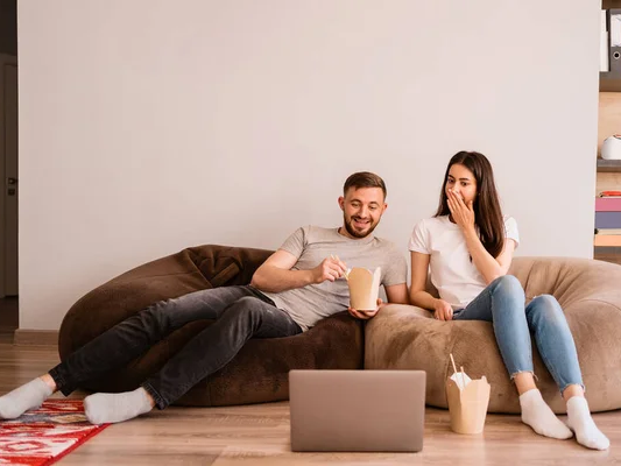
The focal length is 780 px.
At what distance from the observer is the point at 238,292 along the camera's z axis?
292 cm

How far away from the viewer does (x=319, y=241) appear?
9.95 feet

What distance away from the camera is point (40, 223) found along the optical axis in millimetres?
3914

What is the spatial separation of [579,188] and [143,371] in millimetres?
2270

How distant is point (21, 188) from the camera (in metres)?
3.91

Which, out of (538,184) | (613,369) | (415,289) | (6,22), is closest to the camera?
(613,369)

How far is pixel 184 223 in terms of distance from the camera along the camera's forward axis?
153 inches

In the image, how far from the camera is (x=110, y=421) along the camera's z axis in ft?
7.59

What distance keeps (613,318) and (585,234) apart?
127cm

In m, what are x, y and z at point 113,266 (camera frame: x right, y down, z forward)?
(-0.99, 0.17, 3.90)

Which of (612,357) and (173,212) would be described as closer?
(612,357)

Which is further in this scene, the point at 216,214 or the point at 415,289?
the point at 216,214

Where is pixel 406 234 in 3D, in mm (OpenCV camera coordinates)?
(469, 9, 3808)

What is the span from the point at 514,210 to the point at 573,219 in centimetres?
29

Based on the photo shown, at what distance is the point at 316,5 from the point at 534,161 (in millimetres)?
1311

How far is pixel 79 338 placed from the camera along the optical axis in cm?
285

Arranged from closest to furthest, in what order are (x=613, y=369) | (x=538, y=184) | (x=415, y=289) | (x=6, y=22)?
(x=613, y=369) → (x=415, y=289) → (x=538, y=184) → (x=6, y=22)

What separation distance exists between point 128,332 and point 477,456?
1174mm

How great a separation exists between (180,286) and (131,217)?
0.87 m

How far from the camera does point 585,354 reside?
2.48m

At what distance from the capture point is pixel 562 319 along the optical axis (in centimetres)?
241

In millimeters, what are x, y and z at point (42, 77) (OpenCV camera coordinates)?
(-1337, -776, 3897)
